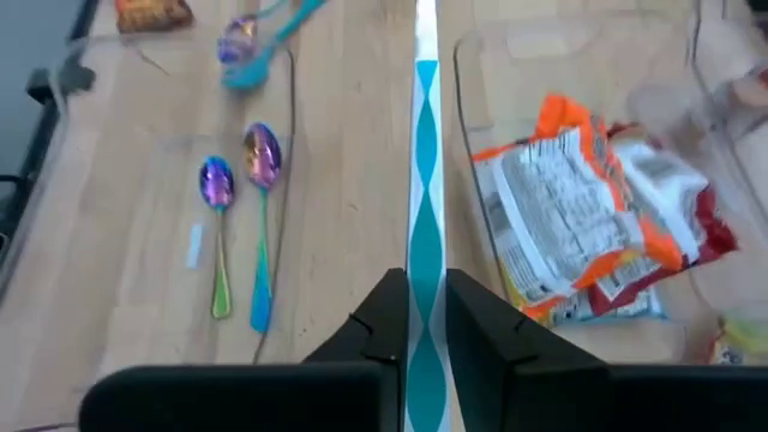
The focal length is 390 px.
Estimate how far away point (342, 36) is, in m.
0.414
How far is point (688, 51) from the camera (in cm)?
40.0
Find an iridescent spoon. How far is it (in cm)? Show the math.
Position in the image: (217, 184)
Opposite edges: (214, 156), (229, 315)
Size in pixels = √((229 − 214)² + (315 − 156)²) = 160 px
Physical size ≈ 13.7 cm
Depth = focal length × physical size ÷ size in pixels = 390 × 13.7 ÷ 160 = 33.4 cm
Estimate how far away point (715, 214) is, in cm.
25.3
